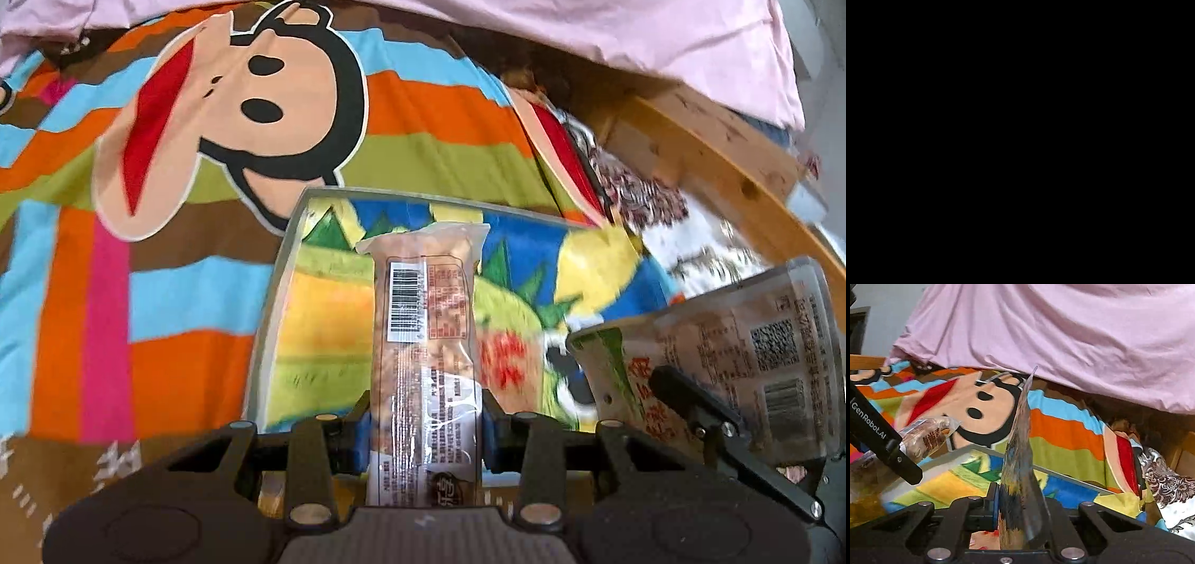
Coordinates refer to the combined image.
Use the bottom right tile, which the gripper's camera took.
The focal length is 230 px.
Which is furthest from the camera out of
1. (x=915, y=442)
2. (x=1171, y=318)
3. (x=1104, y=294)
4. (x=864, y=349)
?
(x=864, y=349)

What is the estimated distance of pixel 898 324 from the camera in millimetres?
1150

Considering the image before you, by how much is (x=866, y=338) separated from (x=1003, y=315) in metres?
1.08

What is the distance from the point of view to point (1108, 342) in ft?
1.99

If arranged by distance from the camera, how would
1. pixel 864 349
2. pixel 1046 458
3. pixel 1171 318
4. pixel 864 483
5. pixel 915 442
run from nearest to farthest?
pixel 864 483 → pixel 915 442 → pixel 1046 458 → pixel 1171 318 → pixel 864 349

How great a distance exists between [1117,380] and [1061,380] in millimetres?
170

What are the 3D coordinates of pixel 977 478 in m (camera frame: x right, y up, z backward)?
(-0.084, -0.103, -0.415)

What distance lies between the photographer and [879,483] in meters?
0.17

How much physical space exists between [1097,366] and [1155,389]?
0.18 metres

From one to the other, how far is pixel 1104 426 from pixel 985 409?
32.2 centimetres

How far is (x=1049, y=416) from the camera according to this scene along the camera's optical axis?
1.888 ft

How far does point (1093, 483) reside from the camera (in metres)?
0.42

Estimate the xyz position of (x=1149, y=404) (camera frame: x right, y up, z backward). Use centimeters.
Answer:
(36.0, 5.7, -57.1)

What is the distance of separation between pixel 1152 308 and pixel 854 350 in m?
1.78

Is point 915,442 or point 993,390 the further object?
point 993,390

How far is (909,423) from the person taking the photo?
48.9 centimetres

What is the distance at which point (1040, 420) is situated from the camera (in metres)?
0.56

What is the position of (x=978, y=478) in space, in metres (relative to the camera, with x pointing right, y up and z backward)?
(-0.082, -0.103, -0.415)

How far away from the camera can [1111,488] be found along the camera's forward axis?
406 mm

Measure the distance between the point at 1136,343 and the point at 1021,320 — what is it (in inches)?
16.68

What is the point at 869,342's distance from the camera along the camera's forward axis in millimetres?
1217

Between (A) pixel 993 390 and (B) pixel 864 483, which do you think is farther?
(A) pixel 993 390
